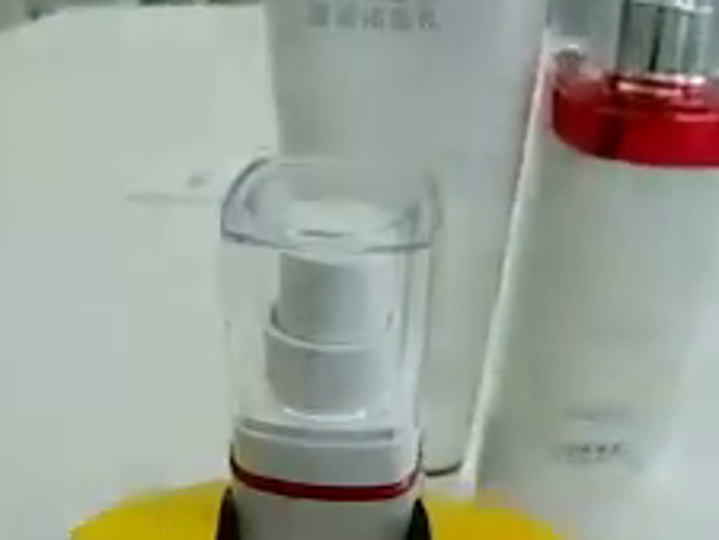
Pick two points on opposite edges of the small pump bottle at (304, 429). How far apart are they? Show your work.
Actual span ≈ 2.7 cm
Edges: (232, 425), (420, 437)
Span in pixels = √((420 − 232)² + (437 − 425)²) = 188 px
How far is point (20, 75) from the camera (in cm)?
62.3
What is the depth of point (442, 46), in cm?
11.1
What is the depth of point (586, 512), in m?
0.14
